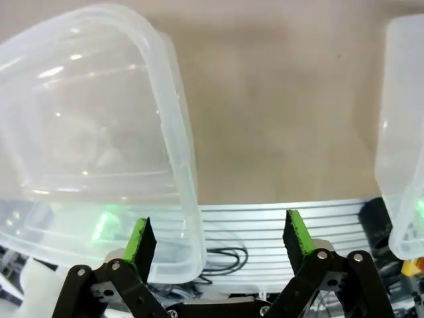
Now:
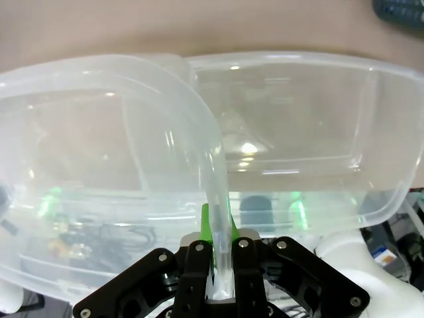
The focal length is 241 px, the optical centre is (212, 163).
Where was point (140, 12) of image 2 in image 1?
out of view
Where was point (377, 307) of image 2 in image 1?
out of view
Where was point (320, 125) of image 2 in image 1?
out of view
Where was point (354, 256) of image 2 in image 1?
out of view
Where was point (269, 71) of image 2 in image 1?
out of view
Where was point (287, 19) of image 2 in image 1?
out of view
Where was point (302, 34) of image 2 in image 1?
out of view
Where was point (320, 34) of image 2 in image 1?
out of view
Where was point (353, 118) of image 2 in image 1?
out of view
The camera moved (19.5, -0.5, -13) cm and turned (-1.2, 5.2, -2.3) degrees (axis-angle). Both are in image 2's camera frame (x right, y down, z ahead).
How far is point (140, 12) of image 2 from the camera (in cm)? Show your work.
In image 1: out of view, so can't triangulate
Estimated depth ≈ 23.5 cm
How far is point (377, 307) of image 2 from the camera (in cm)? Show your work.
In image 1: out of view, so can't triangulate
Estimated depth ≈ 27.9 cm
